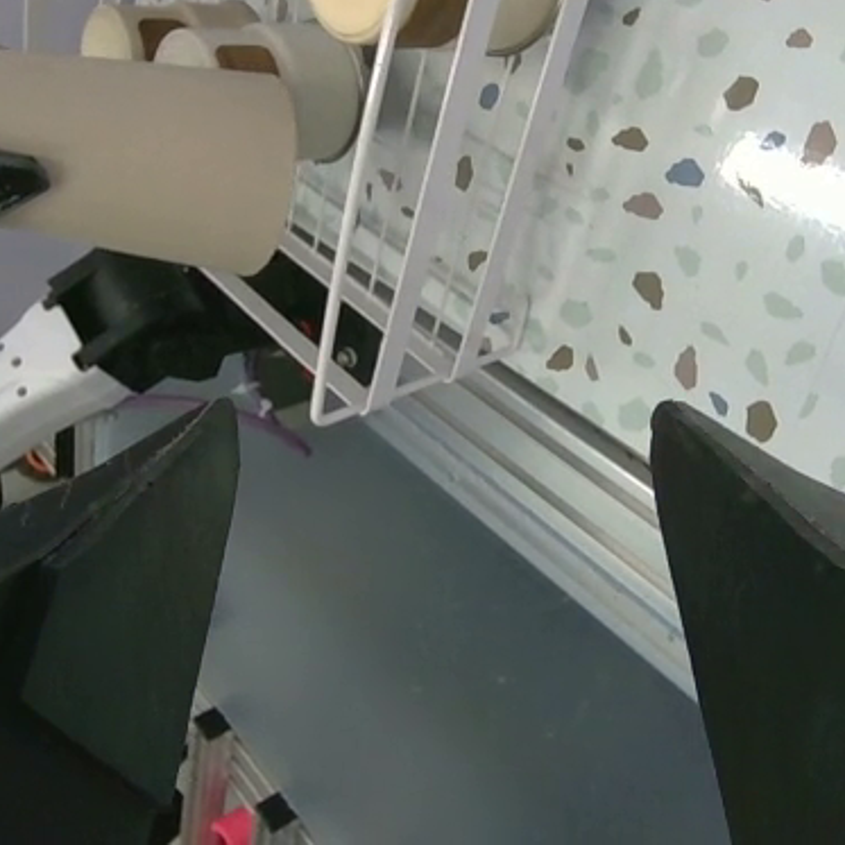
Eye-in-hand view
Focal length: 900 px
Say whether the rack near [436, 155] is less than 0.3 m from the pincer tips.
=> yep
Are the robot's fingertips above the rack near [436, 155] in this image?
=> nope
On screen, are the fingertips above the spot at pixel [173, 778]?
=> yep
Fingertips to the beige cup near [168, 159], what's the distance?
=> 0.219 m
